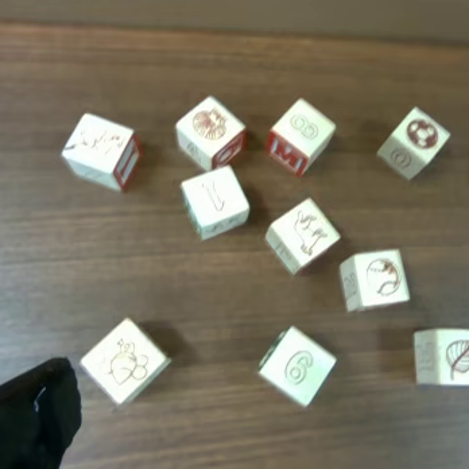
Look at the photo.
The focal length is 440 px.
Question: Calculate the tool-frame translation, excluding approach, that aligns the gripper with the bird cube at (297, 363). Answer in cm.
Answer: To line the gripper up with the bird cube at (297, 363) in its own frame, it should move 0.3 centimeters to the right and 9.5 centimeters down.

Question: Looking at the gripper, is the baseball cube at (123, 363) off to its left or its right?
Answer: Left, I think.

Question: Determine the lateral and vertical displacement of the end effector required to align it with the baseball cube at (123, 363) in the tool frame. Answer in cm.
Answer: Go 8.4 centimeters to the left and 8.6 centimeters down.

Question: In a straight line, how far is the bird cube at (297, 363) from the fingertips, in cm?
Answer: 14.3 centimeters away.

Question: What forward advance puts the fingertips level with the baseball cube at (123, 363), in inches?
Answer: About 3.8 inches.

